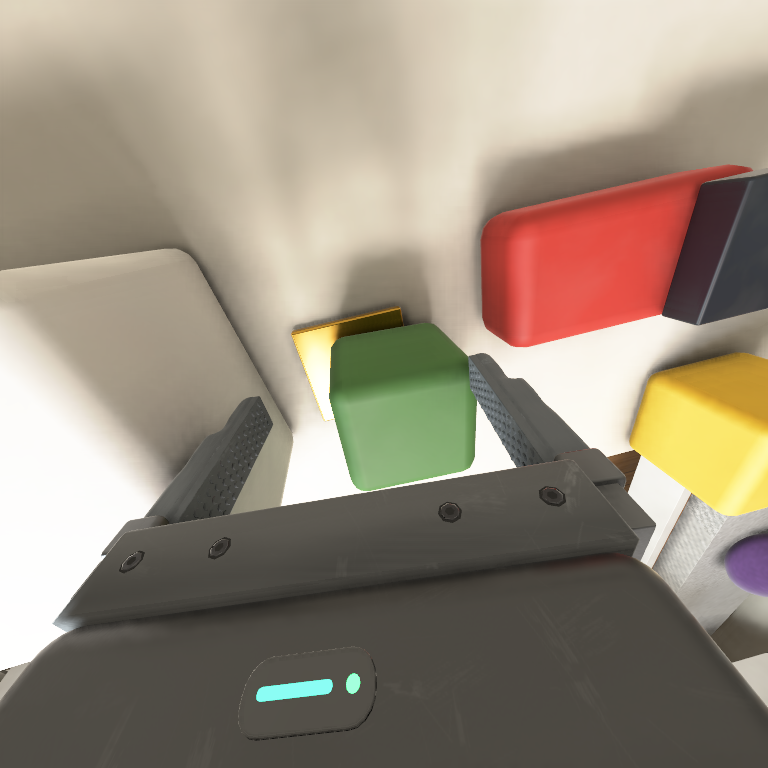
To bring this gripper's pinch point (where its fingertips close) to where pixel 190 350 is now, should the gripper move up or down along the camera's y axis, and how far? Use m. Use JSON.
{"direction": "up", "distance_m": 0.022}

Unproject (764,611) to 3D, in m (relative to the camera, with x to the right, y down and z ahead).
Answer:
(2.346, 1.403, 1.763)

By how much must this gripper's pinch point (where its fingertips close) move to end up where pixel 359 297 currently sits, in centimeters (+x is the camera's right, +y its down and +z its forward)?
(-0.9, -7.3, 7.2)

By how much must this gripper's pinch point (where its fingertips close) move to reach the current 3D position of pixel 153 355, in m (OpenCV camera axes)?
(-0.094, -0.017, -0.025)

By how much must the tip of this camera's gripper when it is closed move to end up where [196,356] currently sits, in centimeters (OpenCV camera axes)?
(-9.5, -1.9, 0.6)

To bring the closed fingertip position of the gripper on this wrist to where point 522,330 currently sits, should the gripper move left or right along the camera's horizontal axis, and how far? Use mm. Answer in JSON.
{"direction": "right", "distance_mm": 105}

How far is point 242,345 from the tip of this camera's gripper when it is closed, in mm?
128

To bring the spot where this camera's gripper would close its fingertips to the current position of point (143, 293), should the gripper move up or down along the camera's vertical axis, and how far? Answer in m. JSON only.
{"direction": "up", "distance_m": 0.047}

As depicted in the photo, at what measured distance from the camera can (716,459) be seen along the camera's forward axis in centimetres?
25.9

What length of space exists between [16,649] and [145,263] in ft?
0.701

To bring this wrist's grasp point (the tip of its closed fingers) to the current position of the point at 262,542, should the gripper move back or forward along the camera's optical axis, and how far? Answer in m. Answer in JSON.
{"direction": "back", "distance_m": 0.093}

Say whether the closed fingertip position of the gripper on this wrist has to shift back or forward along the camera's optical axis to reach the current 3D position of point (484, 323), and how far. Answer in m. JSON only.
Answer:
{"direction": "forward", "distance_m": 0.083}

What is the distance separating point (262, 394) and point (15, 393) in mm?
142

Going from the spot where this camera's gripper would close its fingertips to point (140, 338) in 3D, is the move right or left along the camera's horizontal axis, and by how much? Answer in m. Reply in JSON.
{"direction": "left", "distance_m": 0.097}

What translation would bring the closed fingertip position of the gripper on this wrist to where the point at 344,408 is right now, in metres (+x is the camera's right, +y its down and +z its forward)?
(-0.012, 0.010, 0.005)

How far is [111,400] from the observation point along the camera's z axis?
0.104 meters

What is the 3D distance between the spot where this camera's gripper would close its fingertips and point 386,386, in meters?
0.012

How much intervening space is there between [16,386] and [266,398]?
14.9 cm

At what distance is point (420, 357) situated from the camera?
0.563ft

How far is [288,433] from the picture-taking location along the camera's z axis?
0.849 ft
